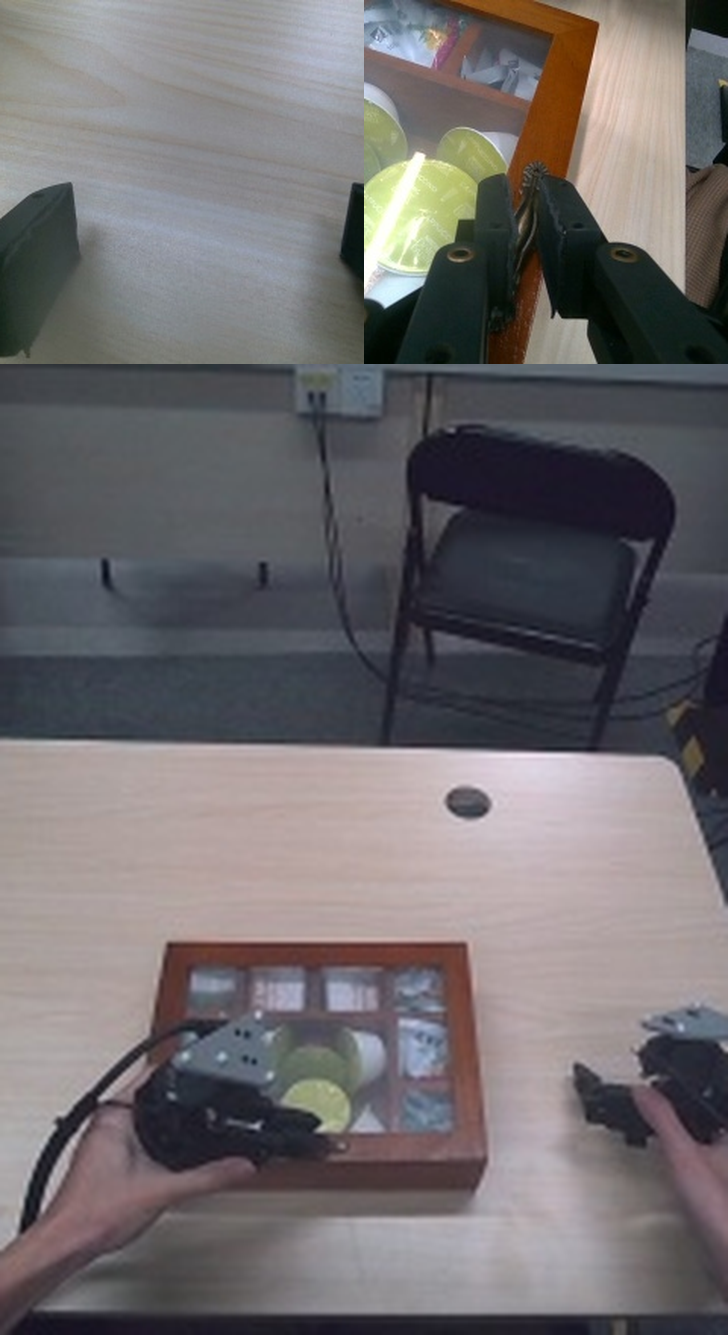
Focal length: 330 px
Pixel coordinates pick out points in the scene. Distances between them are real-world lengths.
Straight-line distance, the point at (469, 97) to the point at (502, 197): 75 mm.
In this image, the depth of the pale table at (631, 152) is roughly 237 mm.
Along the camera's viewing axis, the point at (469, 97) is 150 mm out.
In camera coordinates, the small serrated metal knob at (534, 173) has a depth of 117 mm.
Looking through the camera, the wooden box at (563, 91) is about 152 mm away.
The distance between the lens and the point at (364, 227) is 101 mm.
